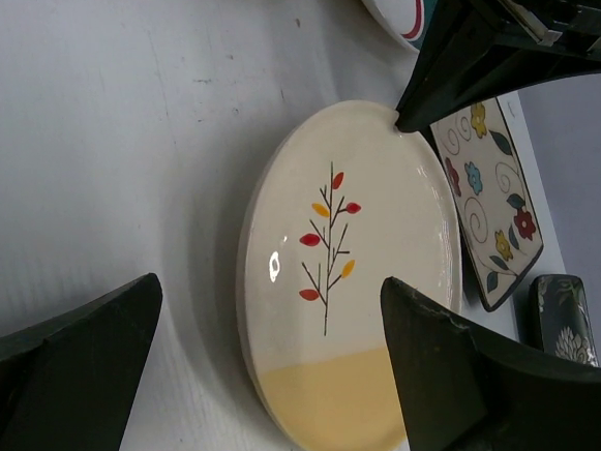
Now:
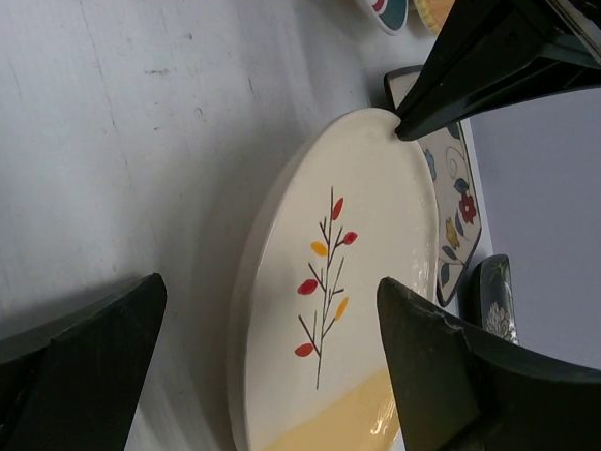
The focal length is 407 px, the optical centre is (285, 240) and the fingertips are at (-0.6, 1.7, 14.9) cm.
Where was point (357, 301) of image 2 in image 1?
[364, 267]
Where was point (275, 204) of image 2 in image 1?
[269, 166]
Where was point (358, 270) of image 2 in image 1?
[363, 238]
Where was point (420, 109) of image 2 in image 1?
[413, 102]
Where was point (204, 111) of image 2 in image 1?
[240, 110]
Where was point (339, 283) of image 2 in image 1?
[344, 245]
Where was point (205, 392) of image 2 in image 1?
[229, 326]
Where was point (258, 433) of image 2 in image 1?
[262, 357]
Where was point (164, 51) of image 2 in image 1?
[210, 66]
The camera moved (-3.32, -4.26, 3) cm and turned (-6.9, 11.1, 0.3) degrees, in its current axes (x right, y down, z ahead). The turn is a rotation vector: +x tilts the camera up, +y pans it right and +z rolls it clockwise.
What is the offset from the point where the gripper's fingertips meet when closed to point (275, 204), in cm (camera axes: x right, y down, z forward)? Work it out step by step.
Same point in image 1: (269, 166)
Lens distortion: small
Without the rotation = (269, 166) rotated by (6.9, -11.1, -0.3) degrees = (186, 111)
Shift in y = 111 − 204 = -93 px
Pixels from centre = 111 − 240 = -129 px
Depth = (focal length × move down − pixels from centre × move ahead) / shift = (407 × (-4.26) − (-129) × 3) / (-93) = (-1733.82 − (-387)) / (-93) = -1346.82 / (-93) = 14.5 cm
Right of the camera = (x − centre x) × depth / focal length = (275 − 285) × 14.5 / 407 = -0.4 cm
Down from the camera = (y − centre y) × depth / focal length = (204 − 240) × 14.5 / 407 = -1.3 cm
Offset = (right, down, depth) − fingertips = (-0.4, -1.3, 14.5) − (-0.6, 1.7, 14.9) = (0.2, -3.0, -0.4) cm
Would closing now pinch that exact spot? no
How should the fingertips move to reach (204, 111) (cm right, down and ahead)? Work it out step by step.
Same point in image 1: (240, 110)
Lens distortion: small
Without the rotation = (240, 110) rotated by (6.9, -11.1, -0.3) degrees = (152, 47)
Shift in y = 47 − 111 = -64 px
Pixels from centre = 47 − 240 = -193 px
Depth = (focal length × move down − pixels from centre × move ahead) / shift = (407 × (-4.26) − (-193) × 3) / (-64) = (-1733.82 − (-579)) / (-64) = -1154.82 / (-64) = 18.0 cm
Right of the camera = (x − centre x) × depth / focal length = (204 − 285) × 18.0 / 407 = -3.6 cm
Down from the camera = (y − centre y) × depth / focal length = (111 − 240) × 18.0 / 407 = -5.7 cm
Offset = (right, down, depth) − fingertips = (-3.6, -5.7, 18.0) − (-0.6, 1.7, 14.9) = (-3.0, -7.4, 3.1) cm
Would closing now pinch that exact spot? no
